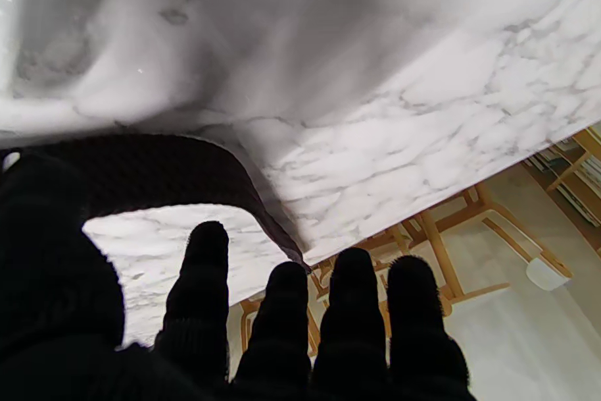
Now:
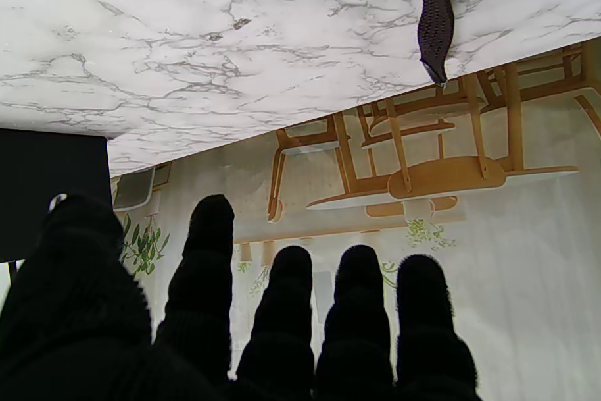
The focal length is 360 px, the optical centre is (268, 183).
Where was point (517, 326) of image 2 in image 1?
out of view
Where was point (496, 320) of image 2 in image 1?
out of view
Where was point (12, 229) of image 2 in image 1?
out of view
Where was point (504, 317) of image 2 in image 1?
out of view
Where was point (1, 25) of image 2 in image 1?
out of view
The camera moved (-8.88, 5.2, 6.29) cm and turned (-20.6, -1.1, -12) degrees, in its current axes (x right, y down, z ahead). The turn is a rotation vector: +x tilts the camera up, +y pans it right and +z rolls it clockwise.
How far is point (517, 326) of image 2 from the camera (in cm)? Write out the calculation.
In image 1: out of view, so can't triangulate
Depth: about 53.1 cm
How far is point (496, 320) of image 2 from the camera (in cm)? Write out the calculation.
In image 1: out of view, so can't triangulate
Depth: about 54.3 cm
